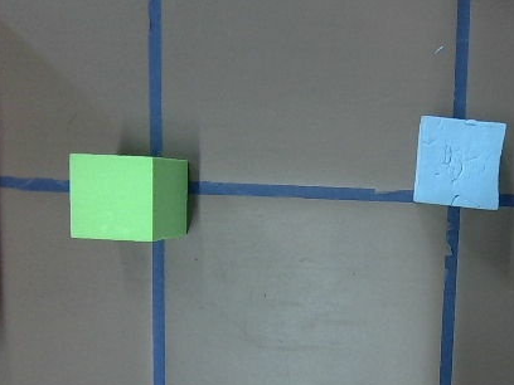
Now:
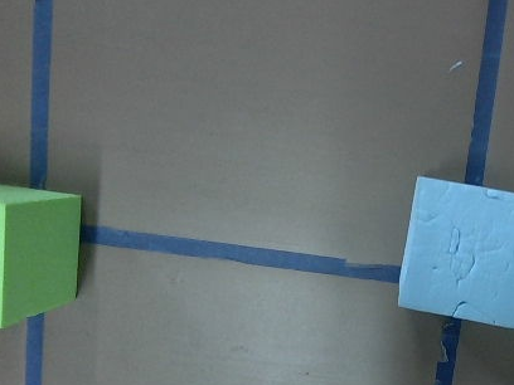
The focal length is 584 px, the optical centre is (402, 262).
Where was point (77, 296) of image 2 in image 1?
[187, 232]
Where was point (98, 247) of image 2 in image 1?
[201, 196]
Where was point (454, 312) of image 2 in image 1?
[452, 202]
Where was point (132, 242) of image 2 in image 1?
[225, 190]
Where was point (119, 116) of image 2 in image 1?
[211, 103]
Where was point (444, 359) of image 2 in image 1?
[449, 253]
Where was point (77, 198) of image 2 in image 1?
[184, 161]
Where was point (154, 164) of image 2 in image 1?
[237, 134]
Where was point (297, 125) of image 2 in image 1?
[334, 98]
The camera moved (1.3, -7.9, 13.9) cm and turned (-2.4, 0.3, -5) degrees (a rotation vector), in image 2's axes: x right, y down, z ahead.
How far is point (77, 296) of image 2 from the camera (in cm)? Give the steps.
In image 1: (187, 232)
Lens distortion: small
Corrected for the turn = (187, 232) rotated by (2.4, -0.3, 5) degrees = (187, 188)
Disparity in x = 187 - 77 = 110 px
Pixels from centre = 187 - 402 = -215 px
Depth = (focal length * move right - pixels from centre * move ahead) / disparity = (584 * 1.3 - (-215) * 13.9) / 110 = (759.2 - (-2988.5)) / 110 = 3747.7 / 110 = 34.1 cm
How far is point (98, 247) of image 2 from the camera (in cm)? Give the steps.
In image 1: (201, 196)
Lens distortion: small
Corrected for the turn = (201, 196) rotated by (2.4, -0.3, 5) degrees = (204, 153)
Disparity in x = 204 - 98 = 106 px
Pixels from centre = 204 - 402 = -198 px
Depth = (focal length * move right - pixels from centre * move ahead) / disparity = (584 * 1.3 - (-198) * 13.9) / 106 = (759.2 - (-2752.2)) / 106 = 3511.4 / 106 = 33.1 cm
